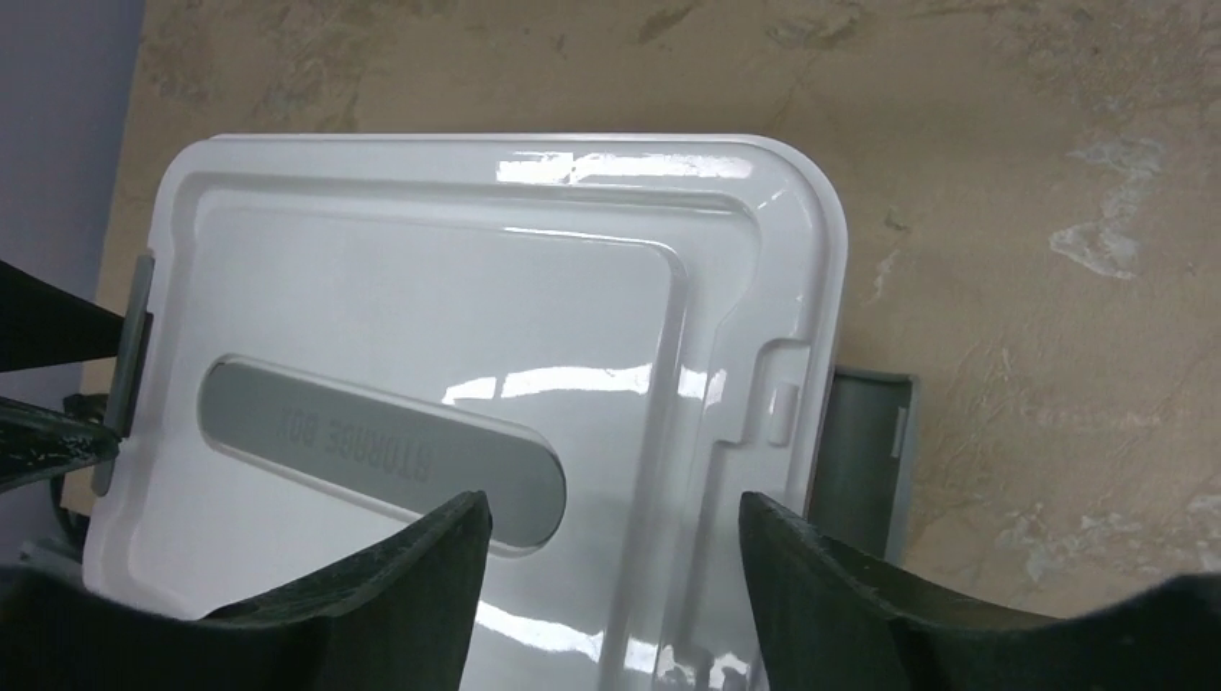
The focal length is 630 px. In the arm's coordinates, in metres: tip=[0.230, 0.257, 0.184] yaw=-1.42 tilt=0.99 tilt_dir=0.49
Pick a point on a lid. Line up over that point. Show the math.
Lid: pixel (514, 315)
Going straight down, the gripper lands at: (643, 502)
Error right in the picture ≈ -0.039 m
Error up in the picture ≈ 0.054 m
Picture right, in the arm's axes = (cos(yaw), sin(yaw)) = (cos(-1.42), sin(-1.42)) = (0.150, -0.989)
Picture up, in the arm's axes = (-sin(yaw), cos(yaw)) = (0.989, 0.150)
Move = error right × picture right + error up × picture up = -0.039 × (0.150, -0.989) + 0.054 × (0.989, 0.150) = (0.048, 0.047) m
New position = tip + move = (0.230, 0.257) + (0.048, 0.047) = (0.278, 0.304) m
Length of the move = √(0.048² + 0.047²) = 0.067 m
Already lined up (within 0.02 m)? 0.067 ≥ 0.02, so no
